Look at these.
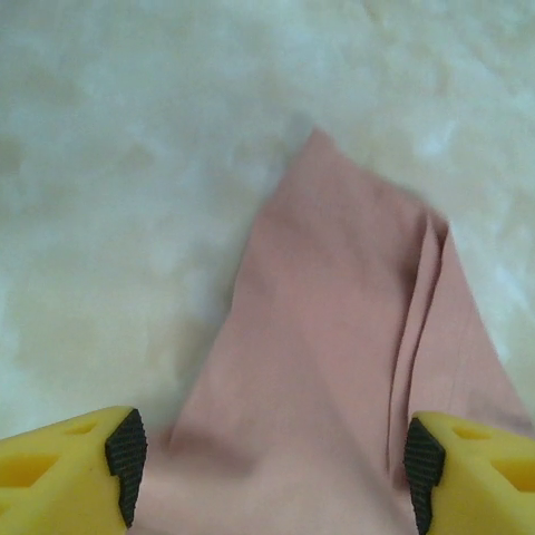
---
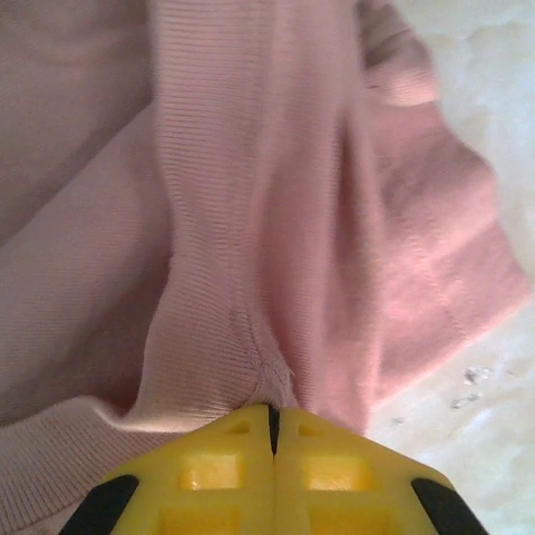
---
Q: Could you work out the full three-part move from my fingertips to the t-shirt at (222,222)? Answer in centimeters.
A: You'd move 1.2 cm to the left, 3.8 cm up and 2.6 cm forward.
